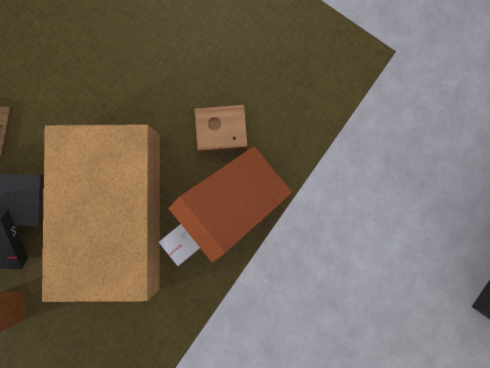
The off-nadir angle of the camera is 3°.
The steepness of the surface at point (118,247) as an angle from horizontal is 0°.
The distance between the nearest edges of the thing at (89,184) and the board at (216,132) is 0.057 meters.
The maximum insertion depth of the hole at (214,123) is 0.009 meters.
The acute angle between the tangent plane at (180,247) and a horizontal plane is 0°.
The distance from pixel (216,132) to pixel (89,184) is 0.194 meters.
